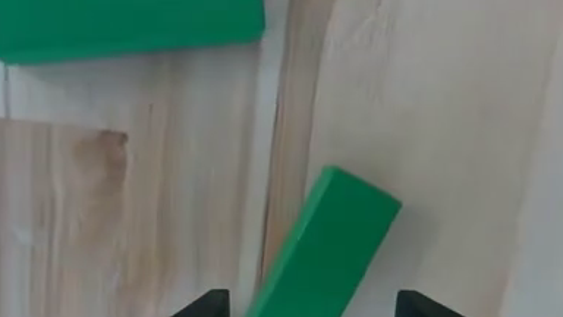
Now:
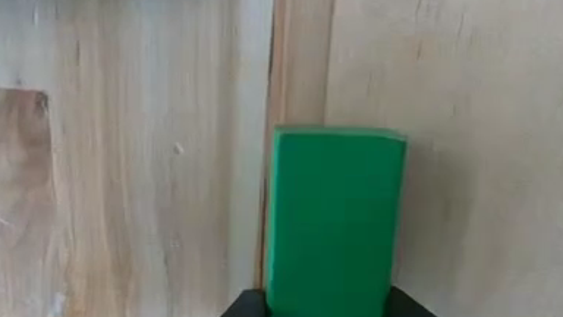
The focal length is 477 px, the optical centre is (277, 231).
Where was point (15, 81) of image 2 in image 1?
[107, 125]
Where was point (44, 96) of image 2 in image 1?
[125, 136]
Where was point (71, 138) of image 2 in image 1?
[139, 164]
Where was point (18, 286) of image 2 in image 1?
[87, 267]
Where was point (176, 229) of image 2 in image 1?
[205, 230]
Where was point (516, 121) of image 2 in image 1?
[428, 167]
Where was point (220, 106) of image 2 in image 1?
[241, 148]
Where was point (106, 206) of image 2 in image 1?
[158, 211]
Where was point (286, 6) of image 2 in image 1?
[286, 89]
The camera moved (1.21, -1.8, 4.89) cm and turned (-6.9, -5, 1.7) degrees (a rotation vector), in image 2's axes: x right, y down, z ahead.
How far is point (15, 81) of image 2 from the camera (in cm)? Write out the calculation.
In image 1: (107, 125)
Lens distortion: small
With the camera's turn undone = (107, 125) rotated by (6.9, 5, -1.7) degrees = (144, 71)
Shift in x = 144 - 15 = 129 px
Pixels from centre = 144 - 277 = -133 px
Depth = (focal length * move right - pixels from centre * move ahead) / shift = (477 * 1.21 - (-133) * 4.89) / 129 = (577.17 - (-650.37)) / 129 = 1227.54 / 129 = 9.5 cm
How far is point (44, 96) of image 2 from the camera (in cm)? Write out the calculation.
In image 1: (125, 136)
Lens distortion: small
With the camera's turn undone = (125, 136) rotated by (6.9, 5, -1.7) degrees = (162, 82)
Shift in x = 162 - 44 = 118 px
Pixels from centre = 162 - 277 = -115 px
Depth = (focal length * move right - pixels from centre * move ahead) / shift = (477 * 1.21 - (-115) * 4.89) / 118 = (577.17 - (-562.35)) / 118 = 1139.52 / 118 = 9.7 cm
